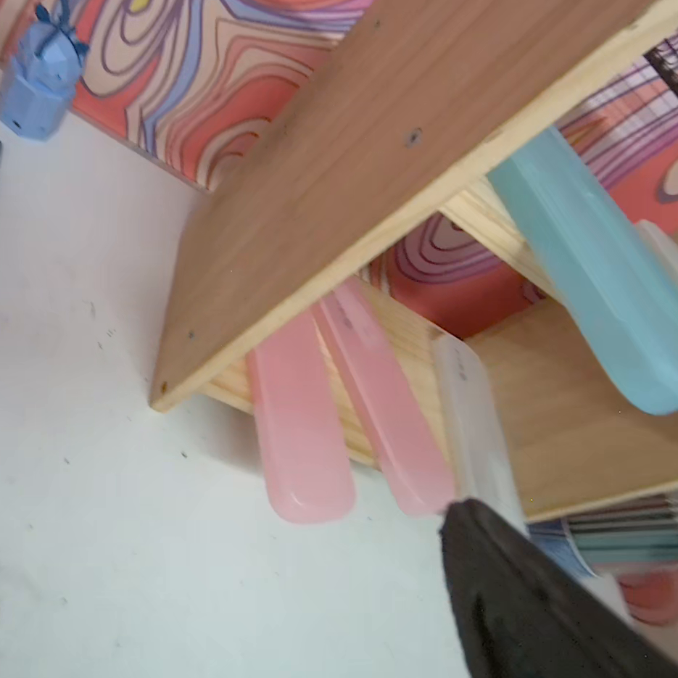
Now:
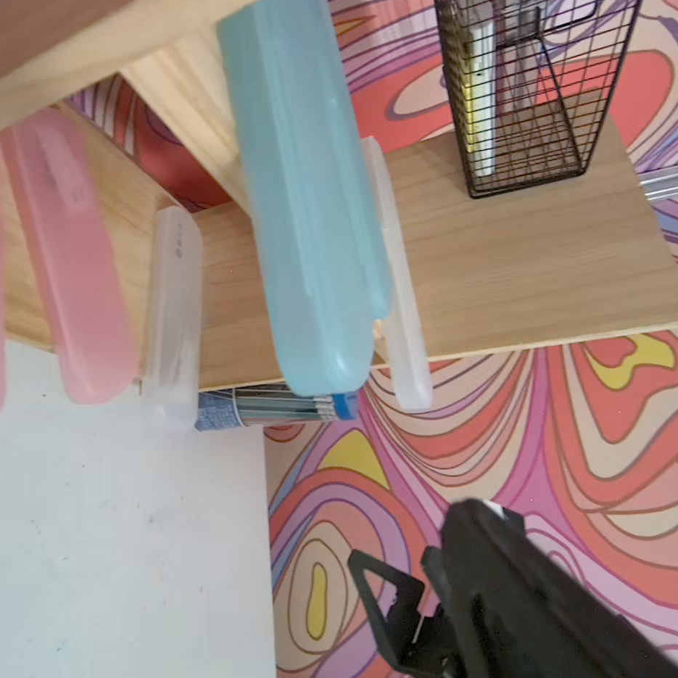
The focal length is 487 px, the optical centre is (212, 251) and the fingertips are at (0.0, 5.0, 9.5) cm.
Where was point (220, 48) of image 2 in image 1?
[492, 184]
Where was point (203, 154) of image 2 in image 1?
[499, 249]
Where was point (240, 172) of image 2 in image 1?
[530, 255]
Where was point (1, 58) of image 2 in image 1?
[364, 223]
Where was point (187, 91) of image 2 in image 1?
[483, 210]
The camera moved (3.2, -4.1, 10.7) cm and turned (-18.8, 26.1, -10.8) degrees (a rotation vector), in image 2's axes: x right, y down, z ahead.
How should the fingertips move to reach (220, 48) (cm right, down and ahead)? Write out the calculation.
In image 1: (492, 184)
Lens distortion: small
Without the rotation = (492, 184) rotated by (18.8, -26.1, 10.8) degrees = (276, 61)
Disparity in x = 276 - 220 = 56 px
Pixels from centre = 276 - 212 = 64 px
Depth = (focal length * move right - pixels from centre * move ahead) / disparity = (487 * 3.2 - 64 * 10.7) / 56 = (1558.4 - 684.8) / 56 = 873.6 / 56 = 15.6 cm
Right of the camera ~ 0.3 cm
Down from the camera ~ -6.1 cm
Offset = (right, down, depth) - fingertips = (0.3, -6.1, 15.6) - (0.0, 5.0, 9.5) = (0.3, -11.1, 6.1) cm
If I closed now, would that point be between the fingertips? no
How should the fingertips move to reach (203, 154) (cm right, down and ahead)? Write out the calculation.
In image 1: (499, 249)
Lens distortion: small
Without the rotation = (499, 249) rotated by (18.8, -26.1, 10.8) degrees = (265, 123)
Disparity in x = 265 - 203 = 62 px
Pixels from centre = 265 - 212 = 53 px
Depth = (focal length * move right - pixels from centre * move ahead) / disparity = (487 * 3.2 - 53 * 10.7) / 62 = (1558.4 - 567.1) / 62 = 991.3 / 62 = 16.0 cm
Right of the camera ~ -0.3 cm
Down from the camera ~ -3.0 cm
Offset = (right, down, depth) - fingertips = (-0.3, -3.0, 16.0) - (0.0, 5.0, 9.5) = (-0.3, -8.0, 6.5) cm
If I closed now, would that point be between the fingertips? no
